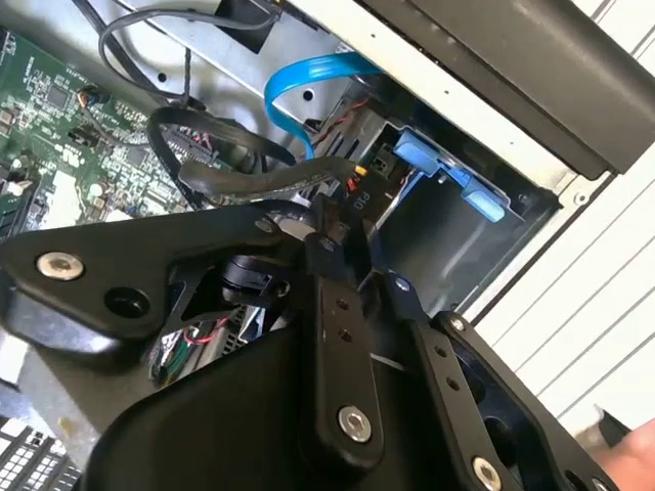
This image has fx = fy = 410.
[request] Along the viewing direction, how far away is the spot at pixel column 184, row 30 in meters? Answer in JSON.
[reply] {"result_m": 0.183}
[request] Find the distance between the spot at pixel column 541, row 91 and the camera. Give it in meters. Answer in JSON.
[reply] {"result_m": 0.126}
[request] Distance between the spot at pixel column 452, row 91 and the spot at pixel column 541, row 91 please
Give it in meters. Answer in JSON.
[reply] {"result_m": 0.028}
[request] Depth to the spot at pixel column 64, row 120, please. Give it in meters. Answer in JSON.
[reply] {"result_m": 0.275}
[request] Distance of the spot at pixel column 454, row 319 from the lens in meters? Answer in JSON.
[reply] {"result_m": 0.120}
[request] Estimate the distance that separates the spot at pixel column 64, row 120 and the spot at pixel column 184, row 30. Give it in meters. Answer in JSON.
[reply] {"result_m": 0.147}
[request] Give me the depth of the spot at pixel column 452, row 91. Give it in meters. Answer in JSON.
[reply] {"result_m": 0.126}
[request] What's the camera's distance to the spot at pixel column 225, row 47 in meters? Answer in JSON.
[reply] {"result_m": 0.185}
